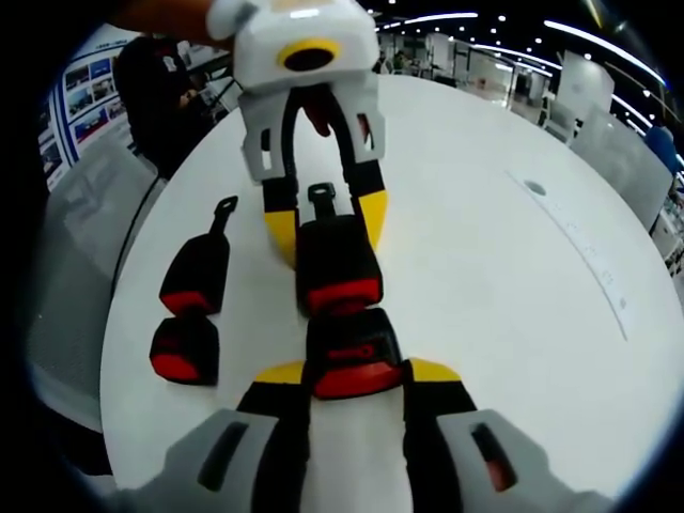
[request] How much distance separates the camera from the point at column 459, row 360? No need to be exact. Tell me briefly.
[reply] The point at column 459, row 360 appears at a camera distance of 12 cm.
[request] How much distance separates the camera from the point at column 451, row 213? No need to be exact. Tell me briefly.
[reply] The point at column 451, row 213 appears at a camera distance of 21 cm.
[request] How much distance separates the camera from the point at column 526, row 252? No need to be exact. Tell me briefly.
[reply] The point at column 526, row 252 appears at a camera distance of 17 cm.
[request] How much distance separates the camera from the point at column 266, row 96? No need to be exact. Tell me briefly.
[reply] The point at column 266, row 96 appears at a camera distance of 10 cm.
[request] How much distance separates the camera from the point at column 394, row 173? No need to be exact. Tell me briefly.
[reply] The point at column 394, row 173 appears at a camera distance of 25 cm.
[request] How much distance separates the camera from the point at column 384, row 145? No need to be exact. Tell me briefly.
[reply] The point at column 384, row 145 appears at a camera distance of 13 cm.
